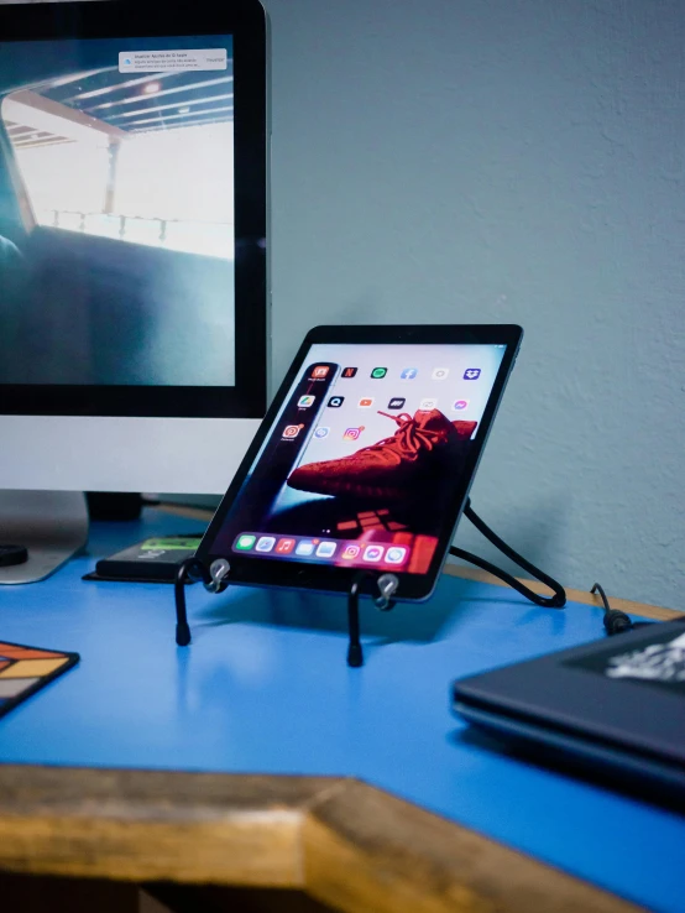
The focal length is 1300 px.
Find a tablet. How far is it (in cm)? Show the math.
Pixel: (364, 457)
Edge pixels: (242, 583), (492, 325)
Apparent size = sqrt((492 - 242)^2 + (583 - 325)^2) = 359 px
Actual size: about 26.2 cm
Distance = focal length * actual size / apparent size = 1300 * 26.2 / 359 = 94.9 cm
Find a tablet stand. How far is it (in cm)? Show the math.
Pixel: (382, 584)
Edge pixels: (174, 595), (560, 584)
Apparent size = sqrt((560 - 174)^2 + (595 - 584)^2) = 386 px
Actual size: about 27.4 cm
Distance = focal length * actual size / apparent size = 1300 * 27.4 / 386 = 92.3 cm
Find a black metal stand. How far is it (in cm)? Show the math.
Pixel: (220, 585)
Edge pixels: (173, 590), (391, 608)
Apparent size = sqrt((391 - 173)^2 + (608 - 590)^2) = 219 px
Actual size: about 15.0 cm
Distance = focal length * actual size / apparent size = 1300 * 15.0 / 219 = 89.0 cm
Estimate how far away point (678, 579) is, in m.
1.036
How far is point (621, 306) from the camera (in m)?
1.043
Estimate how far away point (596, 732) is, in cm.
68.1
